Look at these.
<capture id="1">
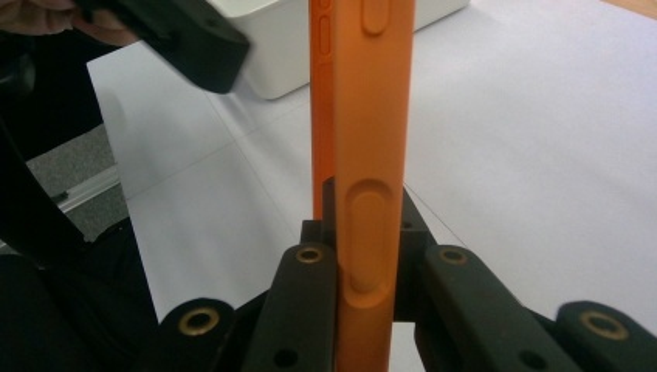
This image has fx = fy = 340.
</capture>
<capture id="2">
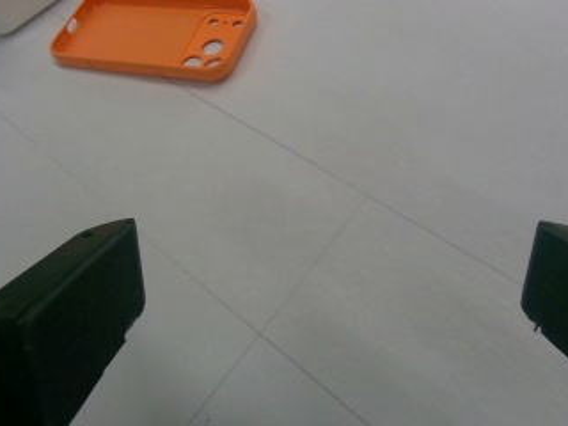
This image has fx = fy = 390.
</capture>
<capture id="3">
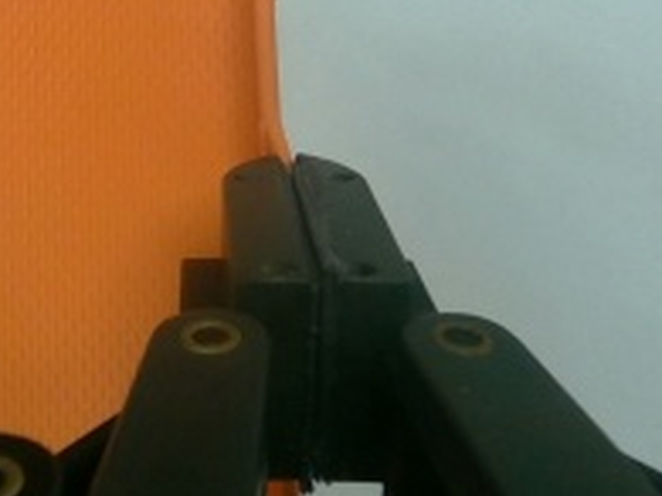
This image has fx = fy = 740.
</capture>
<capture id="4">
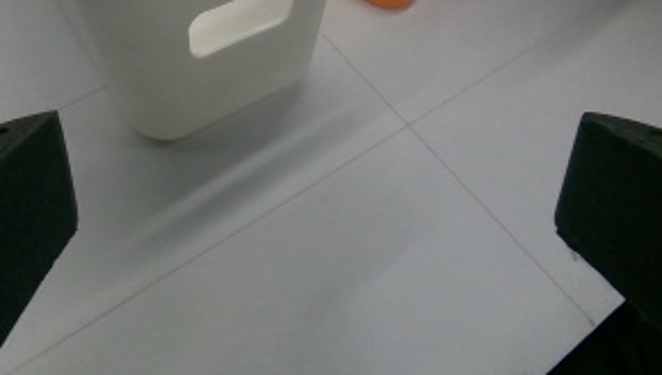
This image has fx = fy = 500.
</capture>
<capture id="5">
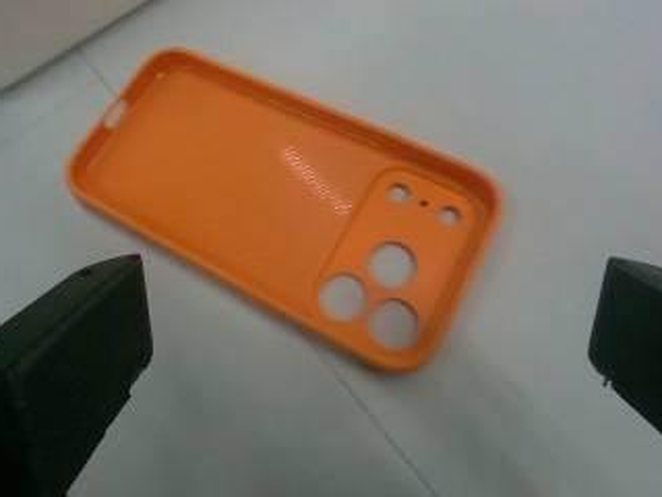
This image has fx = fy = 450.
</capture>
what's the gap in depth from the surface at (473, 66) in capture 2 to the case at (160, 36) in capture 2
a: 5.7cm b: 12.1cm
a

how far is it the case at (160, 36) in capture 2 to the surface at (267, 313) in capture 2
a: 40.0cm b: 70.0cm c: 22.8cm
c

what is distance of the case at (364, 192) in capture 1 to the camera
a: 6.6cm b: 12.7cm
a

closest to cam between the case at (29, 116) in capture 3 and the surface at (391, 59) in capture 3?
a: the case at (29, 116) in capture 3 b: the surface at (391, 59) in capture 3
a

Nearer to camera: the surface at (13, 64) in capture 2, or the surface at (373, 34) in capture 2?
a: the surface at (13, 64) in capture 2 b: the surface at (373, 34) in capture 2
b

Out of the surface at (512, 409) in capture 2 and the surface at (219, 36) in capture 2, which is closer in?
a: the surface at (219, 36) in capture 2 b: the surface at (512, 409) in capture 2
b

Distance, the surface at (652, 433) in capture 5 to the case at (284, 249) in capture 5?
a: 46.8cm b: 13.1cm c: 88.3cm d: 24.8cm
b

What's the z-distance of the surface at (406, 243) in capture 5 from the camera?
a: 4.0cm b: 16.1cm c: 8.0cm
b

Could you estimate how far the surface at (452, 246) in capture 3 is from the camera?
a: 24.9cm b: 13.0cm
a

